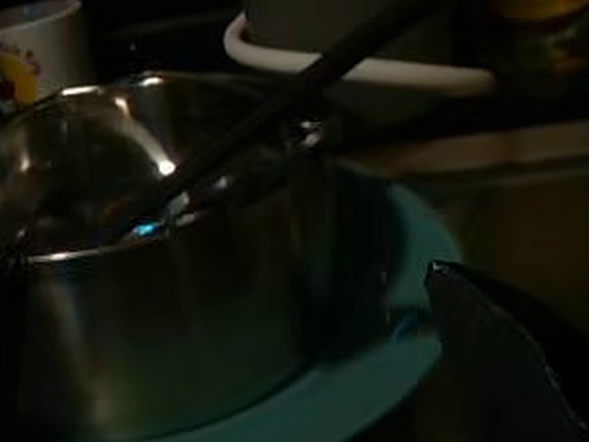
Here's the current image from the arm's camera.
If you stretched a string from the spot at pixel (160, 231) straight to the spot at pixel (394, 387), how long would it be? (Unit: inches) A rough figure will do. Say it as you would aloud. Three inches
The spot at pixel (160, 231) nearer to the lens than the spot at pixel (138, 53)? Yes or no? Yes
Compare the depth of the spot at pixel (230, 23) and the spot at pixel (394, 387); which is closer to the camera? The spot at pixel (394, 387)
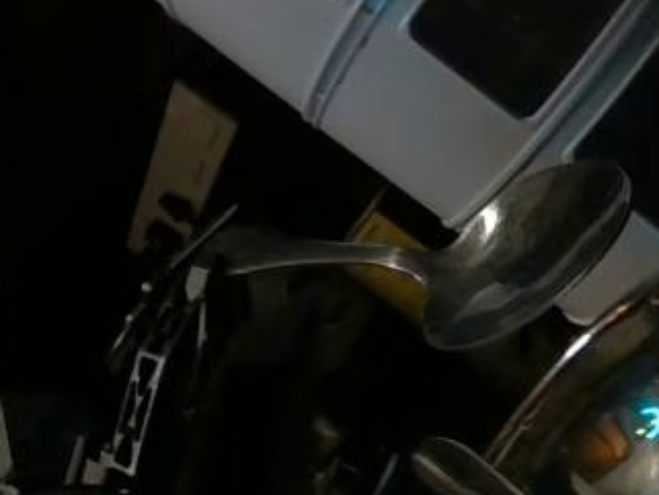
If you stretched a string from the spot at pixel (464, 60) straight to the spot at pixel (551, 99), how long would it be? (Unit: inches) A rough figure will do. Say it as you would aloud. Two inches
The spot at pixel (378, 153) nearer to the lens than the spot at pixel (551, 99)? Yes or no? No
